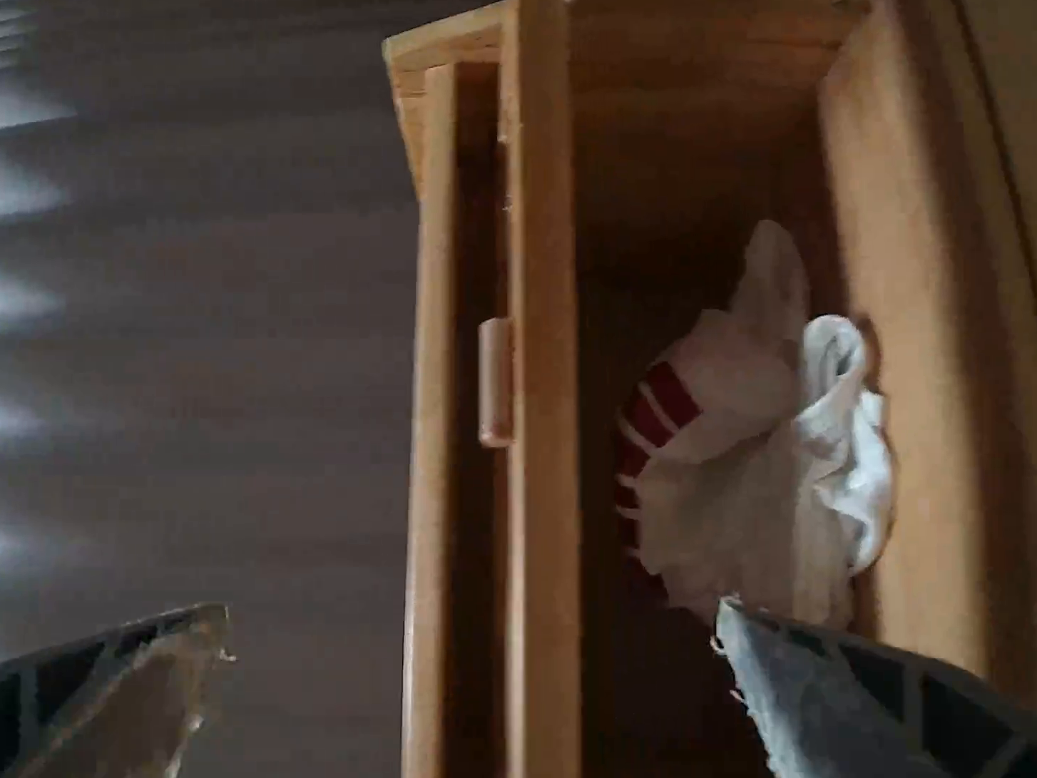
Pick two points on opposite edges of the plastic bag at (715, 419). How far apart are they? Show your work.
Actual span ≈ 12.9 cm
Opposite edges: (620, 415), (881, 427)
Span in the image = sqrt((881 - 620)^2 + (427 - 415)^2) = 261 px
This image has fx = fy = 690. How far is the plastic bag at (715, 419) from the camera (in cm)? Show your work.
Depth = focal length * actual span / span in the image = 690 * 12.9 / 261 = 34.1 cm
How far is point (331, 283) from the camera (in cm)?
117.6
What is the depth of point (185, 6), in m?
1.326
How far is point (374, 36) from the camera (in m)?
1.260
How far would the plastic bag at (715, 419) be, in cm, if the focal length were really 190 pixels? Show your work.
Depth = focal length * actual span / span in the image = 190 * 12.9 / 261 = 9.4 cm
